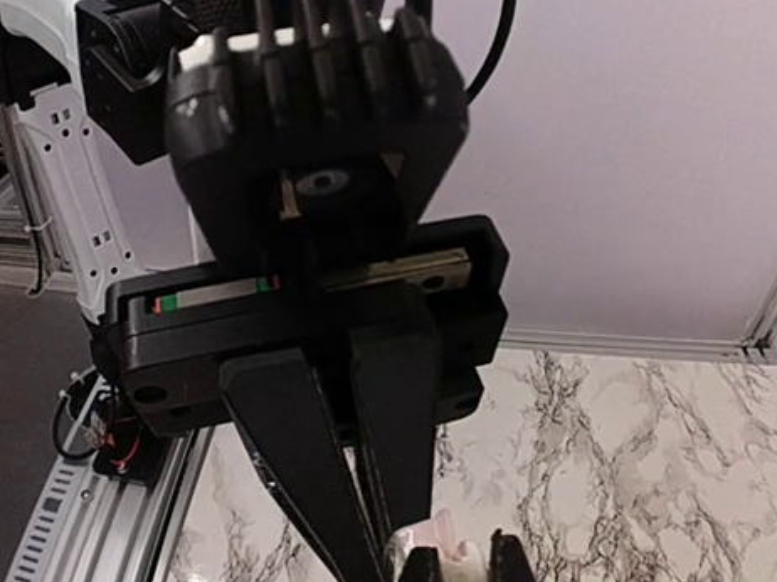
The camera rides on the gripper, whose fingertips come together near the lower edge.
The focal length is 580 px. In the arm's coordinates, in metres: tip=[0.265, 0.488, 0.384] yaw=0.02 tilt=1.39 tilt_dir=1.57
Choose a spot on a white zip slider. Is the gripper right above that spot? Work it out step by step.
White zip slider: pixel (461, 571)
Going straight down, the gripper lands at: (449, 570)
Offset right in the picture ≈ 0.002 m
Offset up in the picture ≈ -0.001 m
Picture right, in the arm's axes = (cos(yaw), sin(yaw)) = (cos(0.02), sin(0.02)) = (1.000, 0.020)
Picture up, in the arm's axes = (-sin(yaw), cos(yaw)) = (-0.020, 1.000)
Move = offset right × picture right + offset up × picture up = 0.002 × (1.000, 0.020) + (-0.001) × (-0.020, 1.000) = (0.002, -0.001) m
Target = tip + move = (0.265, 0.488) + (0.002, -0.001) = (0.267, 0.487) m
Length of the move = √(0.002² + (-0.001)²) = 0.002 m
Lined up (within 0.02 m)? 0.002 < 0.02, so yes
